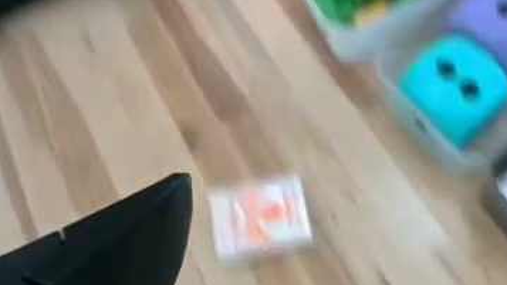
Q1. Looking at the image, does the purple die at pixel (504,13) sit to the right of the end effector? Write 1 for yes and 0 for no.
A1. 1

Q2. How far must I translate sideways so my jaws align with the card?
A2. Just about 6.3 cm to the left.

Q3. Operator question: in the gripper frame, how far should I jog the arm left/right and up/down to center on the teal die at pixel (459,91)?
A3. Go 11.3 cm to the right and 6.5 cm down.

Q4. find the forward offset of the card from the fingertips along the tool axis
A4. 28.7 cm or so.

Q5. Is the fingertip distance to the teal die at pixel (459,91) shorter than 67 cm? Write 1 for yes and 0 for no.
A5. 1

